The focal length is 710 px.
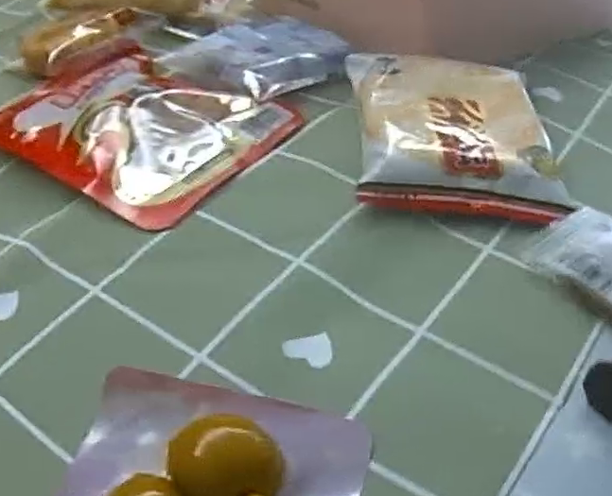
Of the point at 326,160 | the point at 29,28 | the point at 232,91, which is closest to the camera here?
the point at 326,160

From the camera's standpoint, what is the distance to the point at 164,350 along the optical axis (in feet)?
0.711

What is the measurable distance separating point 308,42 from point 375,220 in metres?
0.131

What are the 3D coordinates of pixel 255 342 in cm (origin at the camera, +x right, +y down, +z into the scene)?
(-1.6, 2.9, 21.9)

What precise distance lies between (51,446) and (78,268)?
2.95 inches

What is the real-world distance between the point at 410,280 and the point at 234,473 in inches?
3.98

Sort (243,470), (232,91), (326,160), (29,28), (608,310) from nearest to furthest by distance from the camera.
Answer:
(243,470), (608,310), (326,160), (232,91), (29,28)

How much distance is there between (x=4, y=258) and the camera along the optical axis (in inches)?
9.93

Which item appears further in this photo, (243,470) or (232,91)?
(232,91)

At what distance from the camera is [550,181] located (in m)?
0.265

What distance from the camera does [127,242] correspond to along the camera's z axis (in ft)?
0.834

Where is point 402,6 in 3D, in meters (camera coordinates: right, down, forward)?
(0.045, -0.116, 0.322)

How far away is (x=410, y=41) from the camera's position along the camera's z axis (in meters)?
0.328

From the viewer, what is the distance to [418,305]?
232 mm

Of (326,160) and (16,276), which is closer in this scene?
(16,276)

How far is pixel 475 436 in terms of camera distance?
19.4 centimetres

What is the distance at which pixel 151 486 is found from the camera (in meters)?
0.170

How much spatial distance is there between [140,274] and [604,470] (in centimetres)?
16.4

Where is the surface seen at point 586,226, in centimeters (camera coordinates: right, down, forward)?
(10.4, -1.0, 24.9)

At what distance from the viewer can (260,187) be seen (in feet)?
0.905

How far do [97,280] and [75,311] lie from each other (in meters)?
0.016

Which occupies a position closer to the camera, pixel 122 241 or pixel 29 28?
pixel 122 241

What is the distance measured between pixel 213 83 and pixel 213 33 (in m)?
0.061
